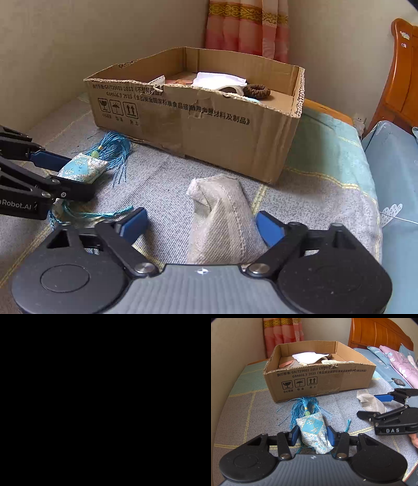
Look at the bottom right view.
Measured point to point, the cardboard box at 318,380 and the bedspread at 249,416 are 16.6 cm apart.
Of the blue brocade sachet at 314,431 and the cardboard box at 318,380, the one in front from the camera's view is the blue brocade sachet.
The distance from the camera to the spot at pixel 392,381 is 51.0 cm.
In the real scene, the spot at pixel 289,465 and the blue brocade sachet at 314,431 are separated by 8.1 cm, point to point.
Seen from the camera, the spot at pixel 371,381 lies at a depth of 26.7 cm.
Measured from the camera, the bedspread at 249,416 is 17.8 cm away.
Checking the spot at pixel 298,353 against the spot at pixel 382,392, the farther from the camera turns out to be the spot at pixel 298,353.
